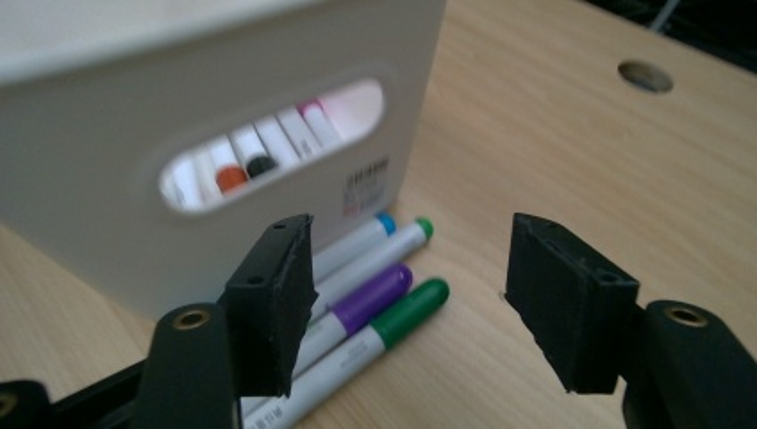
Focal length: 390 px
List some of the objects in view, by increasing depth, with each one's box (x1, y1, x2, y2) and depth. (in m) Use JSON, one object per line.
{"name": "white plastic box", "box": [0, 0, 445, 316], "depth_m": 0.085}
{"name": "green marker", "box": [245, 279, 450, 429], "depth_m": 0.189}
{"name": "purple marker", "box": [241, 263, 412, 415], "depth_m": 0.191}
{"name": "orange marker", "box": [209, 136, 246, 193], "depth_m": 0.218}
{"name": "blue marker", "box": [312, 213, 396, 284], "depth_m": 0.218}
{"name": "green marker", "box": [311, 218, 434, 320], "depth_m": 0.219}
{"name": "black marker", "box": [230, 125, 277, 179], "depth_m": 0.232}
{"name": "pink marker", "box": [298, 100, 341, 148], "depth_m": 0.259}

